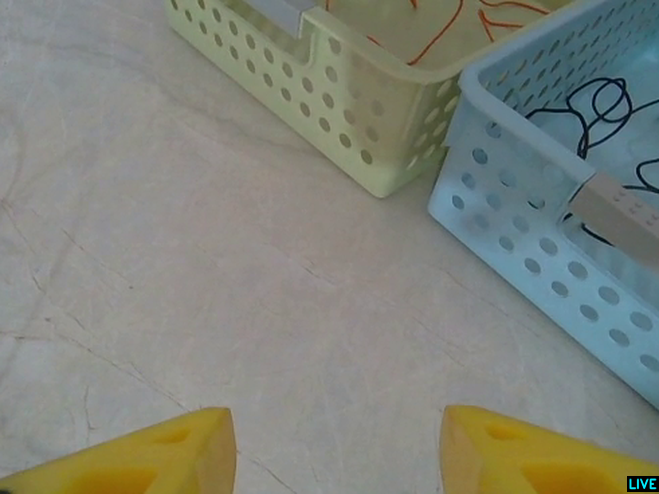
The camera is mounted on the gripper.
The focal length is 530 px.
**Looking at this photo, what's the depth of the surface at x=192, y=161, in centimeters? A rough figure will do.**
Its depth is about 27 cm.

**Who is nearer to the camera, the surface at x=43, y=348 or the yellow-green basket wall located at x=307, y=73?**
The surface at x=43, y=348 is nearer the lens.

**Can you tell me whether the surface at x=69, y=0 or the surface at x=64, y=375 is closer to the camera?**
I'd say the surface at x=64, y=375.

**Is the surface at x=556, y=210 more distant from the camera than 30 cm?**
Nope

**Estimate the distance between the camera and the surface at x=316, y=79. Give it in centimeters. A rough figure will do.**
Looks like 25 cm.

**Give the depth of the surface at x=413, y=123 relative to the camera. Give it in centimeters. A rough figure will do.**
Roughly 22 cm from the viewpoint.

